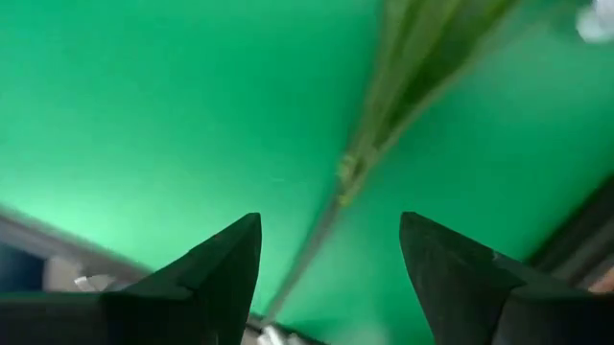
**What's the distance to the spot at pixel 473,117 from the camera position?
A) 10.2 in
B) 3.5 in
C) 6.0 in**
C) 6.0 in

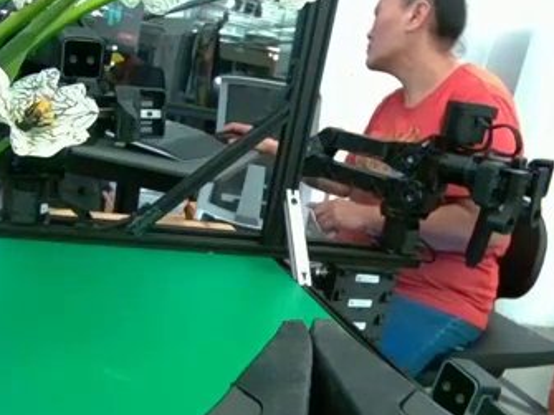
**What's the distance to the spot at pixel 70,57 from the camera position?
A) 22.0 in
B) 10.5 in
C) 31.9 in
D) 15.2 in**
A) 22.0 in

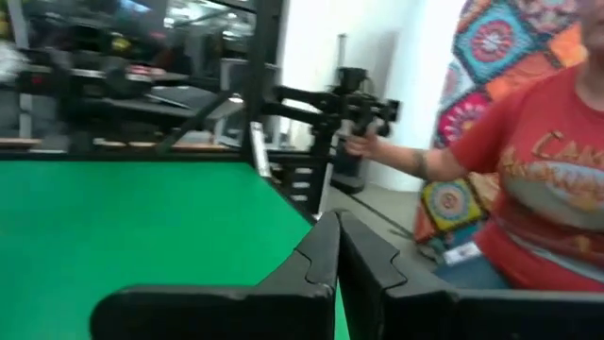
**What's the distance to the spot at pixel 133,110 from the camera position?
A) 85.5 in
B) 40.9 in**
B) 40.9 in

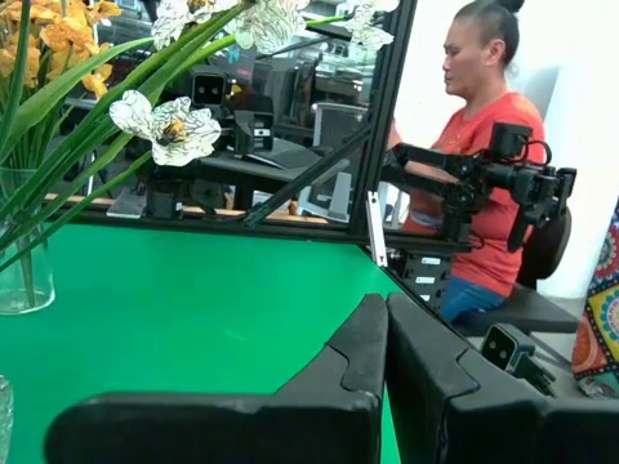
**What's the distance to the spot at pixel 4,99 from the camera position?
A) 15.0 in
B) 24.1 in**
A) 15.0 in

